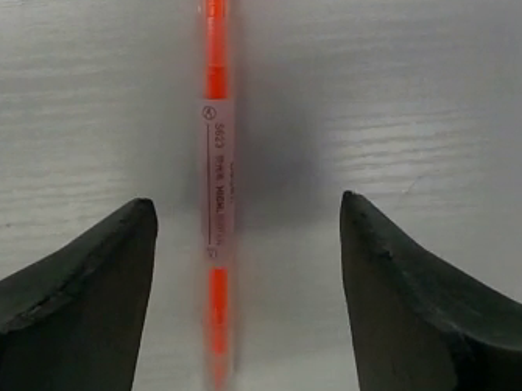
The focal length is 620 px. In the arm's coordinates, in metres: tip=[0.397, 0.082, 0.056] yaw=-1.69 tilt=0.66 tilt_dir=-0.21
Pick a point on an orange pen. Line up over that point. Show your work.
Orange pen: at (214, 106)
Where the gripper would land: (243, 183)
Gap right in the picture: about -0.008 m
Gap up in the picture: about 0.022 m
Picture right, in the arm's axes = (cos(yaw), sin(yaw)) = (cos(-1.69), sin(-1.69)) = (-0.119, -0.993)
Picture up, in the arm's axes = (-sin(yaw), cos(yaw)) = (0.993, -0.119)
Move = gap right * picture right + gap up * picture up = -0.008 * (-0.119, -0.993) + 0.022 * (0.993, -0.119) = (0.023, 0.005) m
Goal = tip + move = (0.397, 0.082) + (0.023, 0.005) = (0.420, 0.087) m
Length of the move = sqrt(0.023^2 + 0.005^2) = 0.024 m
Lined up to begin with (within 0.02 m)? 0.024 >= 0.02, so no
